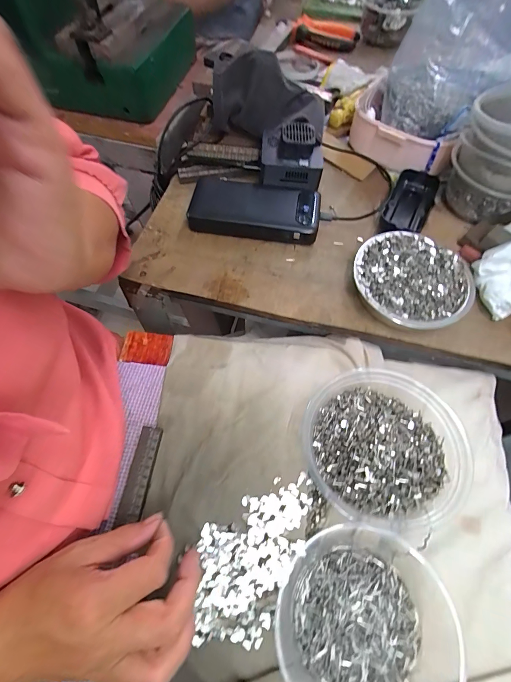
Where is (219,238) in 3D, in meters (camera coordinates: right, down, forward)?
(-0.043, -0.124, 0.406)

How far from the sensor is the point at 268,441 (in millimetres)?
320

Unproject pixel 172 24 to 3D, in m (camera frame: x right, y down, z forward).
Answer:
(-0.148, -0.564, 0.596)

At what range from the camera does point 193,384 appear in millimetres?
343

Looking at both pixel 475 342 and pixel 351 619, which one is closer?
pixel 351 619

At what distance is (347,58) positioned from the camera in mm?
580

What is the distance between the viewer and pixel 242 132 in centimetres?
46.5

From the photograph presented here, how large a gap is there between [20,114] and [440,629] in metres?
0.401

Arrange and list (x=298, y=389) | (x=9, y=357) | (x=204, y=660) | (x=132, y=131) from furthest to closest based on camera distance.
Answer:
(x=132, y=131), (x=298, y=389), (x=204, y=660), (x=9, y=357)

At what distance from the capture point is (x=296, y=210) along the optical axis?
0.393m

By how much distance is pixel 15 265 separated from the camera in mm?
135

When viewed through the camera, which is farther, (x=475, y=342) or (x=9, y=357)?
(x=475, y=342)

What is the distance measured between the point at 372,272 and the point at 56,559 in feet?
1.179

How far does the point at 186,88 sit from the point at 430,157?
1.540 feet

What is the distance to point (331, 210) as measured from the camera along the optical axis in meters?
0.428

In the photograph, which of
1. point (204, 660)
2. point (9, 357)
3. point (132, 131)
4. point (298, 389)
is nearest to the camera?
point (9, 357)

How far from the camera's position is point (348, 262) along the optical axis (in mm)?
389

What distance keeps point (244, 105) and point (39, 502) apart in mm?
500

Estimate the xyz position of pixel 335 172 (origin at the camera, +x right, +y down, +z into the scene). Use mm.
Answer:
(112, -234, 464)

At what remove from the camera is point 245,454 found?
1.025 ft

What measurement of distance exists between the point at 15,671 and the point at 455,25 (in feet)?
2.147

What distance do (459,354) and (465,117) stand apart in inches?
11.56

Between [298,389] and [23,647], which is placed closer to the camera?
[23,647]
